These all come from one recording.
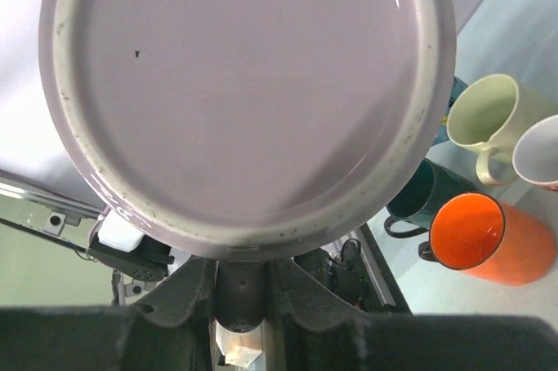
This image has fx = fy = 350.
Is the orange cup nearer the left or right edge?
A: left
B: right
B: right

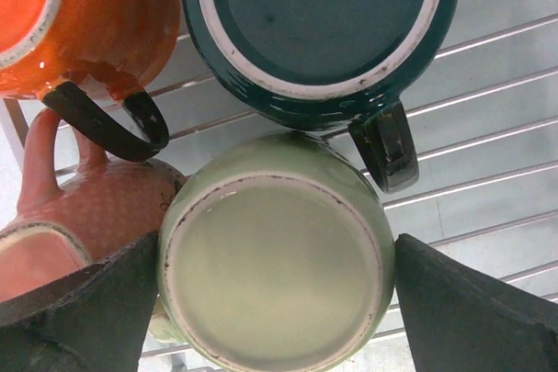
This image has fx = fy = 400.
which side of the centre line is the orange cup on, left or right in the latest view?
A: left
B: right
A: left

